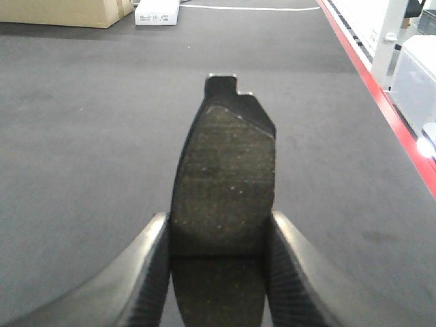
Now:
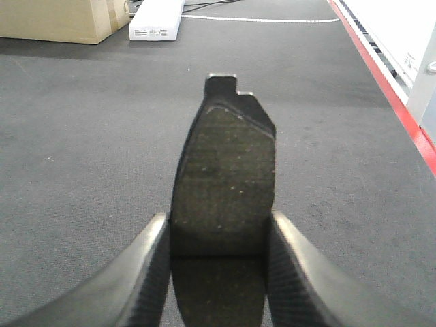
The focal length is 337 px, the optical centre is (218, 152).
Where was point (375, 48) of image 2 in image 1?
[347, 27]
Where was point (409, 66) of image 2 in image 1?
[373, 40]
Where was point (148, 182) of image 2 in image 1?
[162, 122]
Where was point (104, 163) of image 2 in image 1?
[126, 111]
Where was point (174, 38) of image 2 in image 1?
[175, 23]
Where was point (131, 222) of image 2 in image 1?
[151, 146]
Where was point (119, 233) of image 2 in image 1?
[143, 152]
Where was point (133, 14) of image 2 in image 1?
[136, 4]
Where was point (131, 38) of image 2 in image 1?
[136, 23]
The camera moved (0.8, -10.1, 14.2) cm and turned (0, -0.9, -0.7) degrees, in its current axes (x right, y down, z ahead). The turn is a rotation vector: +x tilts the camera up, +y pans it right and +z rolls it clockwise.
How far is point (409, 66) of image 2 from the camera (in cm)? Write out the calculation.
Match in image 1: (373, 40)
Lens distortion: small
With the camera's turn undone = (373, 40) rotated by (0, 0.9, 0.7) degrees = (381, 41)
Parallax in x = 381 − 409 = -28 px
Pixels from centre = 381 − 218 = 163 px
Depth = (focal length × move right − pixels from centre × move ahead) / parallax = (337 × 0.8 − 163 × 14.2) / (-28) = (269.6 − 2314.6) / (-28) = -2045 / (-28) = 73.0 cm
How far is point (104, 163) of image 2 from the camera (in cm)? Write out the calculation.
Match in image 1: (126, 111)
Lens distortion: small
With the camera's turn undone = (126, 111) rotated by (0, 0.9, 0.7) degrees = (132, 110)
Parallax in y = 110 − 163 = -53 px
Pixels from centre = 110 − 152 = -42 px
Depth = (focal length × move down − pixels from centre × move ahead) / parallax = (337 × (-10.1) − (-42) × 14.2) / (-53) = (-3403.7 − (-596.4)) / (-53) = -2807.3 / (-53) = 53.0 cm
